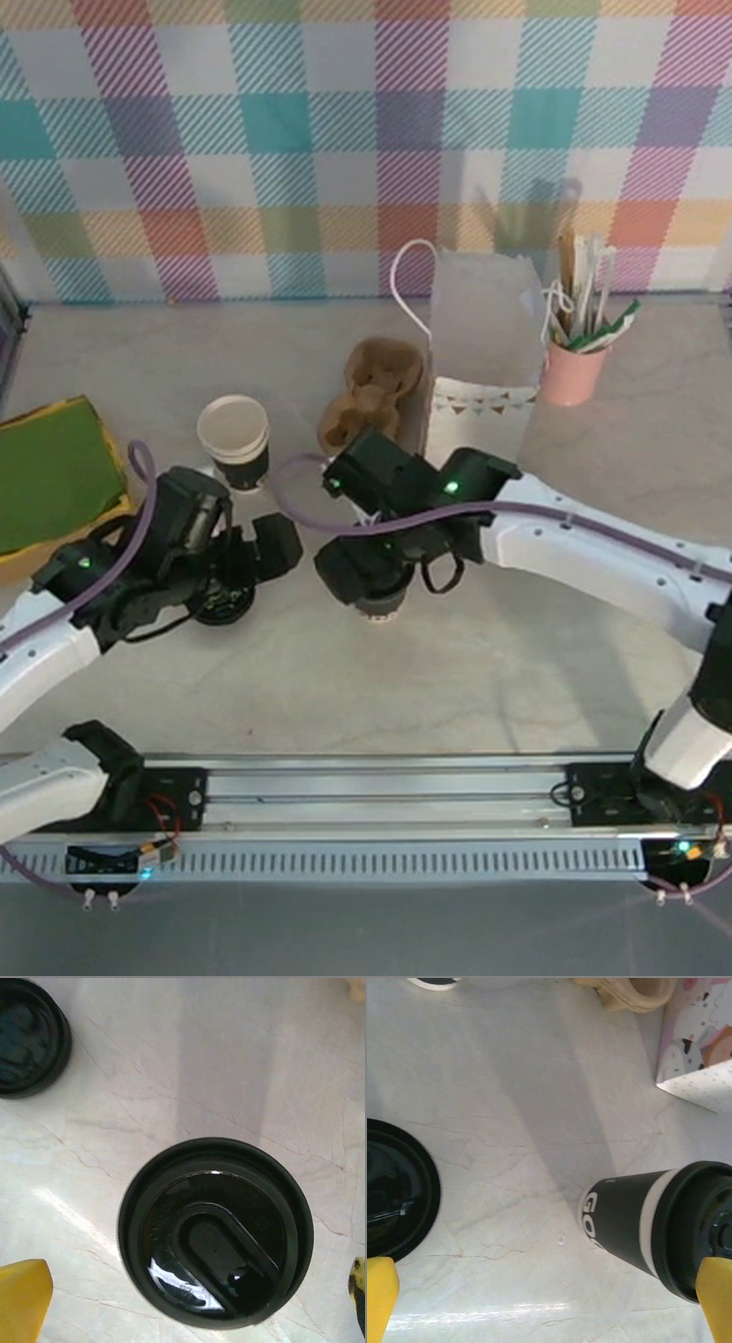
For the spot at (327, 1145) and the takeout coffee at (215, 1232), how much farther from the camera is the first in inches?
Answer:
4.6
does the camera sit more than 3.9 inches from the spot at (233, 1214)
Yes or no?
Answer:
Yes.
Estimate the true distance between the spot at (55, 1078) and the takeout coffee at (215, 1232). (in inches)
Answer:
7.4
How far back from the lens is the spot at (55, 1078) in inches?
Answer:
9.4
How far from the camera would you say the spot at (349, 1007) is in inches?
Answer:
9.4
